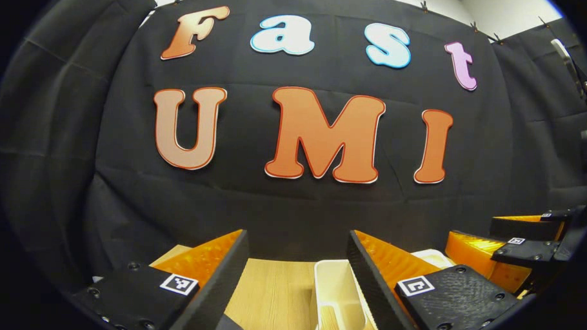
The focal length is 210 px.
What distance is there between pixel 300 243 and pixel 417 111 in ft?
3.168

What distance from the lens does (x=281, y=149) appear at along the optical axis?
902mm

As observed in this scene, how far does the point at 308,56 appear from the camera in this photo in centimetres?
88.4

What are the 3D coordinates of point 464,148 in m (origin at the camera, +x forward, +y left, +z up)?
(0.912, -1.009, 0.083)

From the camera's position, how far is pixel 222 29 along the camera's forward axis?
0.861 metres

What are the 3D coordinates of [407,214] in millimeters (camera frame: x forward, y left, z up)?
(929, -589, -308)

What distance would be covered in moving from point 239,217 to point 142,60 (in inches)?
47.60

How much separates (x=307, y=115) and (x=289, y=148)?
0.616ft

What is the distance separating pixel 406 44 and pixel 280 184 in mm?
1160

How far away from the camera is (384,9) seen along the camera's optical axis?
84.6 centimetres

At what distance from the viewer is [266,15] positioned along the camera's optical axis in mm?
853

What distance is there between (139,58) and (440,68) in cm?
188.9

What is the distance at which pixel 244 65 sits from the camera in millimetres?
887

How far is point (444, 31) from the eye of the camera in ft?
2.800

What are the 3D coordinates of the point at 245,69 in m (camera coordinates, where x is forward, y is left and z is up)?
(0.889, 0.240, 0.527)

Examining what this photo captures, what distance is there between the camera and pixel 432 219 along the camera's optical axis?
928 mm

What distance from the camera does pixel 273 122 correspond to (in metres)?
0.912

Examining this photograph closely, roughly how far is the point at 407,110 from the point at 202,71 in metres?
1.082
